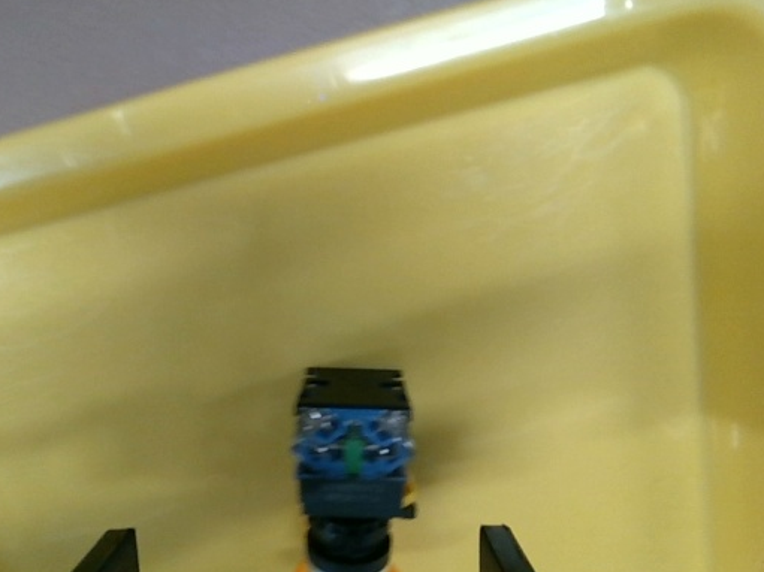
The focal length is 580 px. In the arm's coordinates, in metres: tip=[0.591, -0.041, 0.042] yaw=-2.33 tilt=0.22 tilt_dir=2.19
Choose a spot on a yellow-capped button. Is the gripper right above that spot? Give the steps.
Yellow-capped button: at (352, 490)
Going straight down, the gripper lands at: (314, 500)
Error right in the picture ≈ 0.012 m
Error up in the picture ≈ 0.005 m
Picture right, in the arm's axes = (cos(yaw), sin(yaw)) = (cos(-2.33), sin(-2.33)) = (-0.688, -0.725)
Picture up, in the arm's axes = (-sin(yaw), cos(yaw)) = (0.725, -0.688)
Move = error right * picture right + error up * picture up = 0.012 * (-0.688, -0.725) + 0.005 * (0.725, -0.688) = (-0.005, -0.012) m
Goal = tip + move = (0.591, -0.041) + (-0.005, -0.012) = (0.586, -0.053) m
Length of the move = sqrt((-0.005)^2 + (-0.012)^2) = 0.013 m
Lined up (within 0.02 m)? 0.013 < 0.02, so yes
